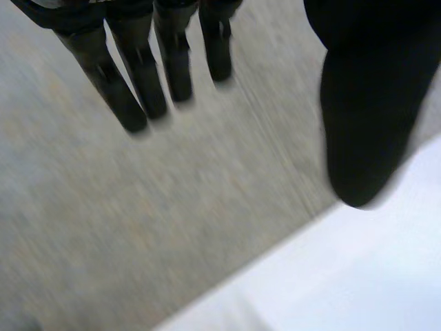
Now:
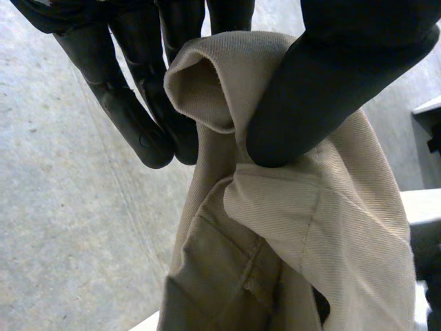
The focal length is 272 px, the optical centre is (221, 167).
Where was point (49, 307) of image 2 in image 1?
[188, 221]
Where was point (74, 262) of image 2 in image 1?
[204, 173]
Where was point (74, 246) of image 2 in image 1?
[201, 156]
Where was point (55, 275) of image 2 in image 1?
[187, 188]
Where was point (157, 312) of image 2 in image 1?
[302, 230]
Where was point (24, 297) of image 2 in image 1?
[162, 210]
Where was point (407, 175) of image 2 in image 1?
out of view
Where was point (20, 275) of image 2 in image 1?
[153, 188]
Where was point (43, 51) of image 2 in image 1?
out of view
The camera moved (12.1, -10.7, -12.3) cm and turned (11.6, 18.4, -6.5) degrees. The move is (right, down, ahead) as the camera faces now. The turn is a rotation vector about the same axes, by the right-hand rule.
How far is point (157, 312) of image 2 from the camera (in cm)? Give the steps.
Match in image 1: (302, 230)
Lens distortion: small
Corrected for the turn = (302, 230) rotated by (-11.6, -18.4, 6.5) degrees = (204, 293)
Shift in x = 204 − 157 = 47 px
Pixels from centre = 204 − 221 = -17 px
Depth = (focal length × move right − pixels from centre × move ahead) ÷ shift = (272 × 12.1 − (-17) × (-12.3)) ÷ 47 = (3291.2 − 209.1) ÷ 47 = 3082.1 ÷ 47 = 65.6 cm
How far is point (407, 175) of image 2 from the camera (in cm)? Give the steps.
Match in image 1: out of view, so can't triangulate
Depth ≈ 123.1 cm
